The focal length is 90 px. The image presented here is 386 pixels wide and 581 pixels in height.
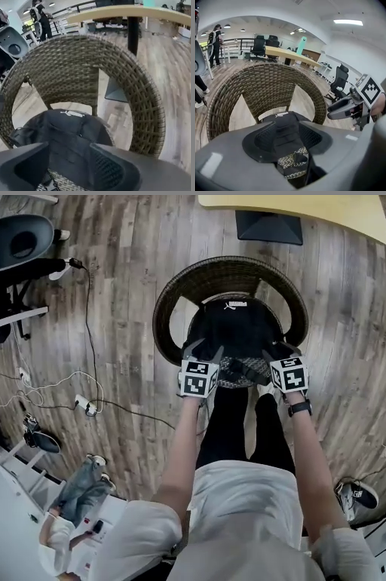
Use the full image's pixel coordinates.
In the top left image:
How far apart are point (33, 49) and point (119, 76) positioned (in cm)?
29.5

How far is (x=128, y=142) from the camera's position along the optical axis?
636 mm

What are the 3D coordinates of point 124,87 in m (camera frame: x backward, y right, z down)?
(-0.222, 0.073, -0.019)

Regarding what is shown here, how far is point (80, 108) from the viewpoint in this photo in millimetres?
879

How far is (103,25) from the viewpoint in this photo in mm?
2296

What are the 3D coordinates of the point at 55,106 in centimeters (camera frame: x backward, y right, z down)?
(-91.4, -44.6, 12.9)

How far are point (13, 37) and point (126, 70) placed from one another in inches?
54.51

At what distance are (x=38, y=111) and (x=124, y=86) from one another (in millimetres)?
1012

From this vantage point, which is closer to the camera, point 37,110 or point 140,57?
point 37,110

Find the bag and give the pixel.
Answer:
[69, 131]

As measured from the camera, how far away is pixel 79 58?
0.838 ft

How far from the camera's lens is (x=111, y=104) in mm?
856

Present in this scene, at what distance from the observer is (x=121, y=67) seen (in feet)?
0.674

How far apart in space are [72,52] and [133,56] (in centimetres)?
16.8

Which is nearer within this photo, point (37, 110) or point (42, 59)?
point (42, 59)

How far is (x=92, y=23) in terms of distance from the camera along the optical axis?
99.25 inches

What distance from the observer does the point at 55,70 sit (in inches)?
11.22

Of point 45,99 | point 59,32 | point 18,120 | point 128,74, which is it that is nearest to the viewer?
point 128,74
